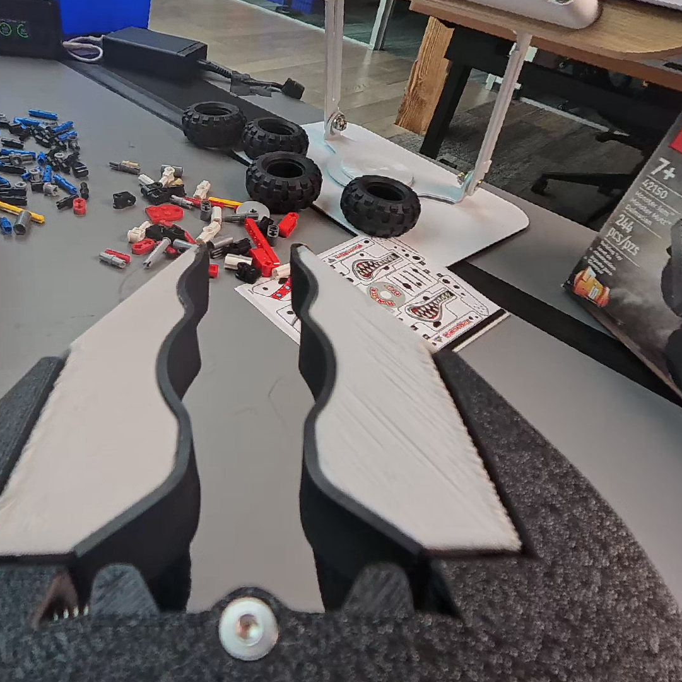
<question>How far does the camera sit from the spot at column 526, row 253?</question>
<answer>0.406 m</answer>
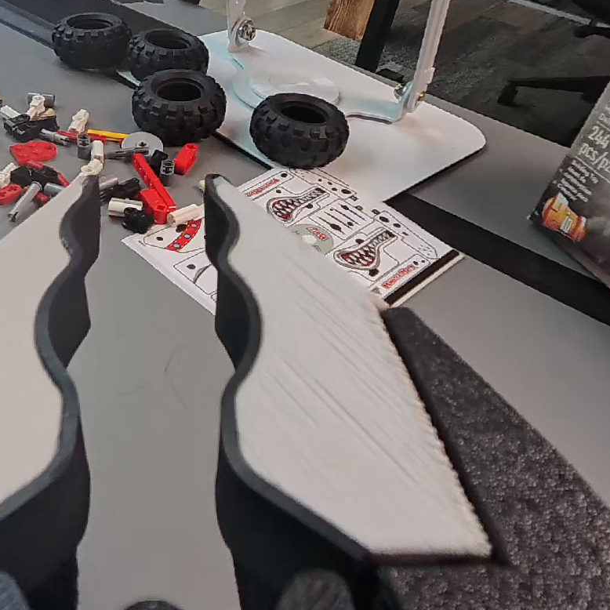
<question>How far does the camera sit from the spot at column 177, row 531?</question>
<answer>0.195 m</answer>
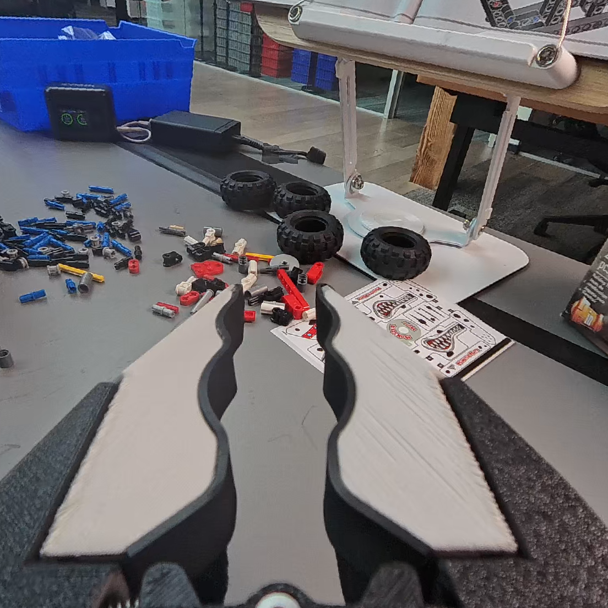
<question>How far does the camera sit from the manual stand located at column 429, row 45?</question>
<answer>0.305 m</answer>
